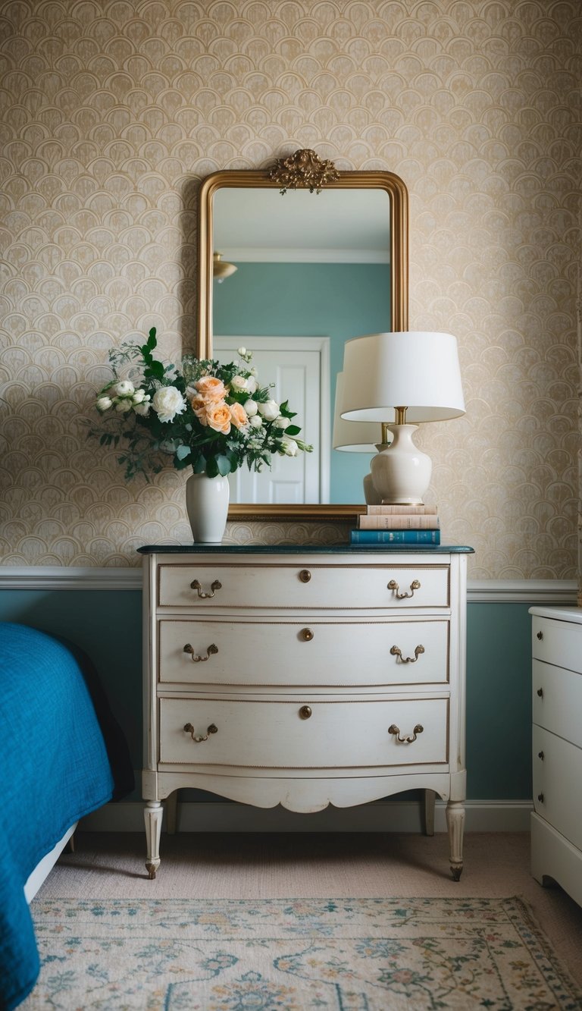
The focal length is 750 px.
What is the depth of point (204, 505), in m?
2.309
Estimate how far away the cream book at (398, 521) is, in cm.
217.2
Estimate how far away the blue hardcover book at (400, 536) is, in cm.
215.6
